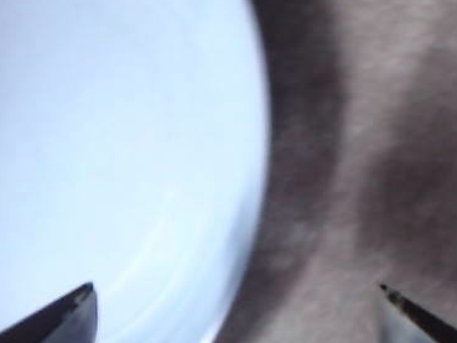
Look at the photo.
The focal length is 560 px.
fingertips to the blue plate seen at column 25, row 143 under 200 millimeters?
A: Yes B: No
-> A
